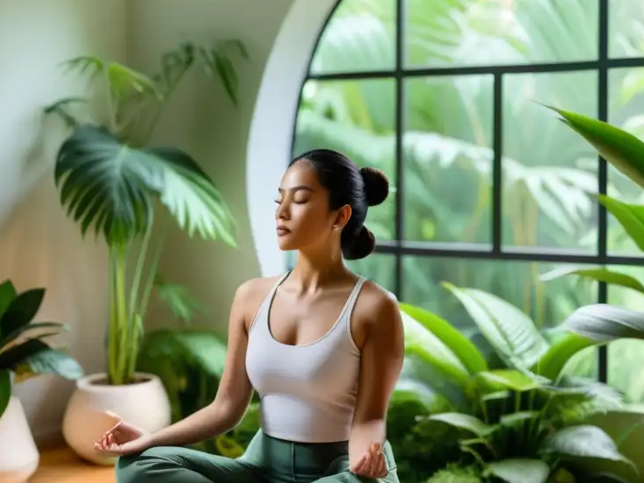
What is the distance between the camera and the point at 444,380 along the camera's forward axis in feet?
11.7

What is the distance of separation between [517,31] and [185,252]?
4.98 feet

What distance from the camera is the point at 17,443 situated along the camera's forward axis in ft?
10.8

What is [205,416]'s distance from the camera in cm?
244

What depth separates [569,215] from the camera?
3.80 m

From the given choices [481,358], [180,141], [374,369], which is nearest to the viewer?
[374,369]

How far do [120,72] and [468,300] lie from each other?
4.66ft

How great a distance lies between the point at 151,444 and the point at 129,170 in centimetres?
135

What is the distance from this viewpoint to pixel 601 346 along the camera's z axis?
11.4 feet

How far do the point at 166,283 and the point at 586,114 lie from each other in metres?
1.60

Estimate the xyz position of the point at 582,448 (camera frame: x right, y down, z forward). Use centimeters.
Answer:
(74, 59, 301)

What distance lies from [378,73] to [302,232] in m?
1.73

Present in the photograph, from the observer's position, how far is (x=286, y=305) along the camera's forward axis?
242cm

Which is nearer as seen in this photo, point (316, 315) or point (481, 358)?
point (316, 315)

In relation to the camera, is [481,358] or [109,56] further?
[109,56]

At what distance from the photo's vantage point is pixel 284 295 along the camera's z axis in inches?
96.5

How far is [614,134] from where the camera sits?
2743mm

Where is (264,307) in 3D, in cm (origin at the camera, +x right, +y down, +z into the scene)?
(-13, 15, 245)

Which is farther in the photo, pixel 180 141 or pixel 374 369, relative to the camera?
pixel 180 141

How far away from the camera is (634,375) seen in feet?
12.0

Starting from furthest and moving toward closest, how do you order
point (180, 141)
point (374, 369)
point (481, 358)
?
1. point (180, 141)
2. point (481, 358)
3. point (374, 369)

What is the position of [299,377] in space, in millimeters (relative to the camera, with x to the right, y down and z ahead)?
(-50, 298, 2311)

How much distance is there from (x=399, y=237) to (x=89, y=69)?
1.32m
